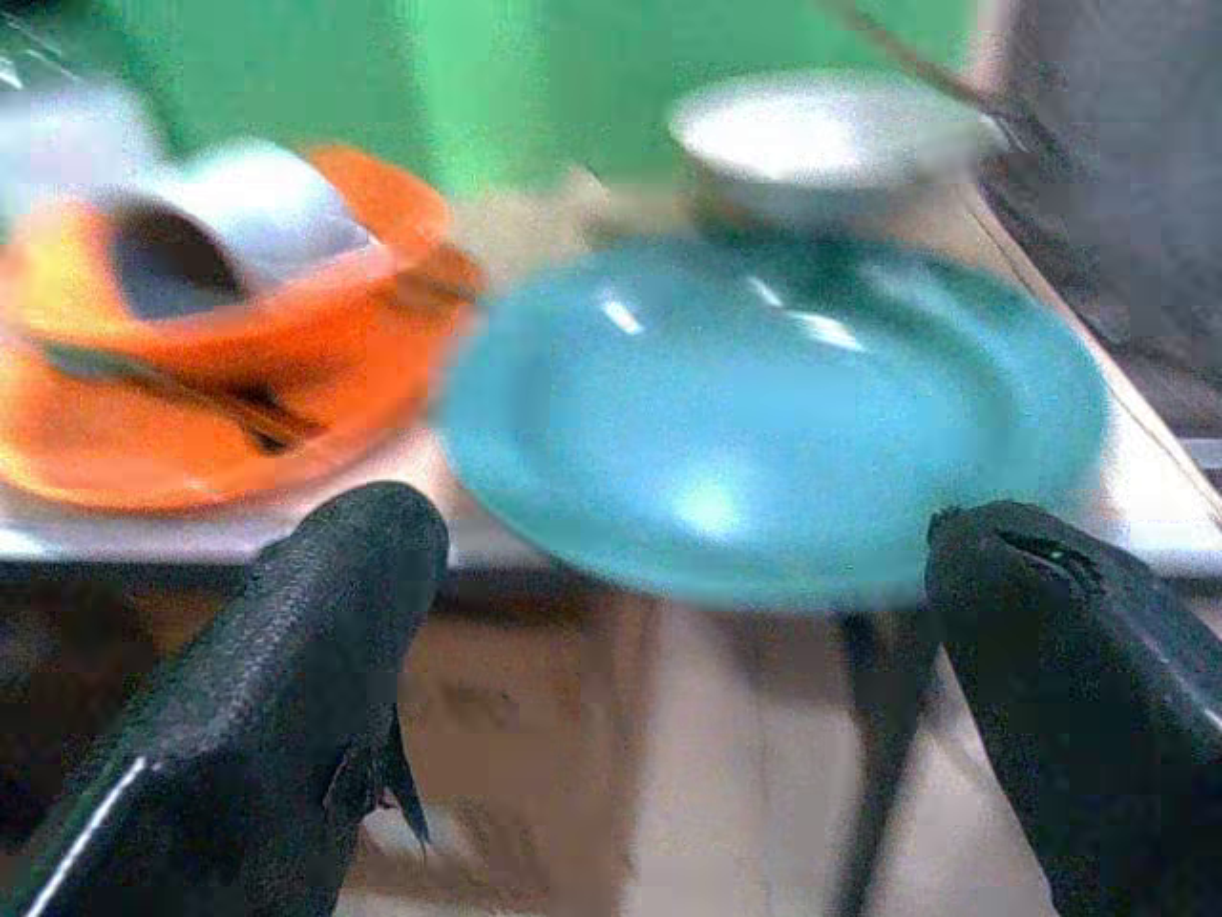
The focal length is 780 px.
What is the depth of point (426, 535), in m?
0.094
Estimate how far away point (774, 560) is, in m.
0.226
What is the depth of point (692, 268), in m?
0.347
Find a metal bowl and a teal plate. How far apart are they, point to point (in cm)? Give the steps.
Metal bowl: pixel (808, 148), depth: about 43.0 cm
Teal plate: pixel (732, 425), depth: about 29.0 cm
Offset across the image: about 17.3 cm
Depth offset = 43.0 - 29.0 = 14.0 cm
Total distance = sqrt(offset across the image^2 + depth offset^2) = sqrt(17.3^2 + 14.0^2) = 22.3 cm
